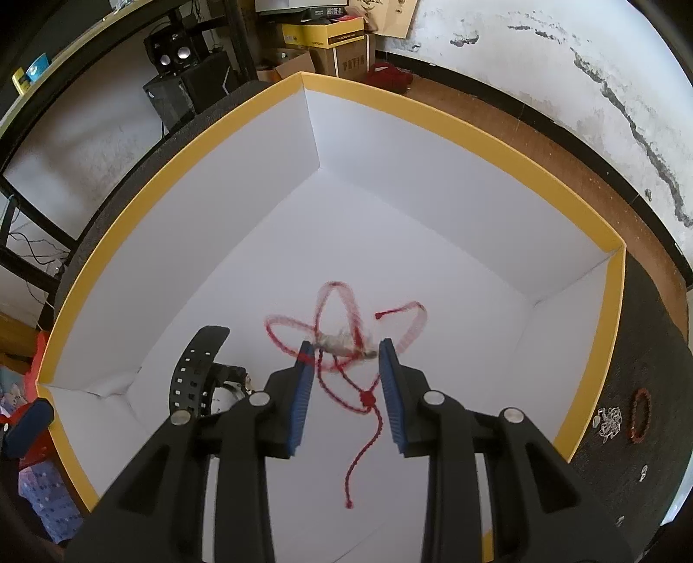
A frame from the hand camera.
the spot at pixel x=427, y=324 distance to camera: 18.5 cm
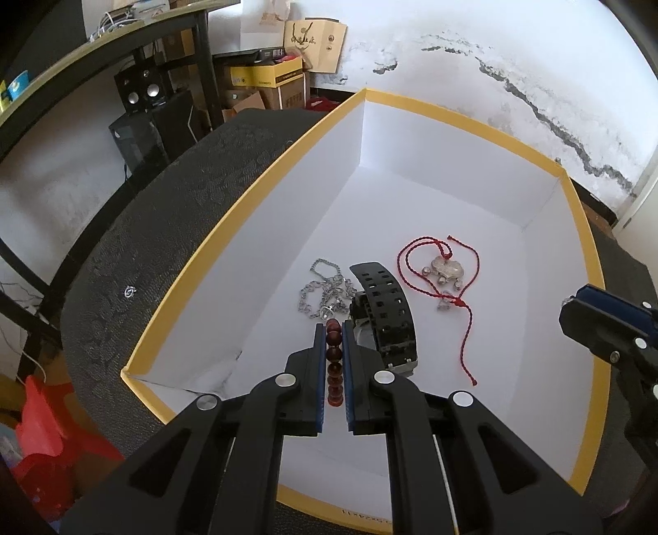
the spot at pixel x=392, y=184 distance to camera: 28.6 cm
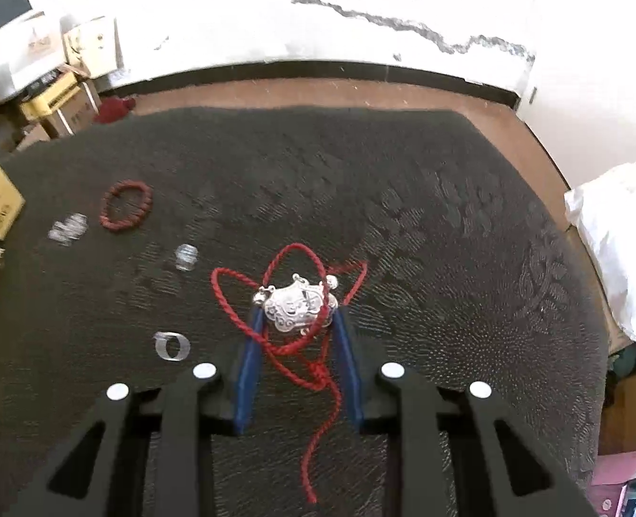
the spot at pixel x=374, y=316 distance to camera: 18.7 cm
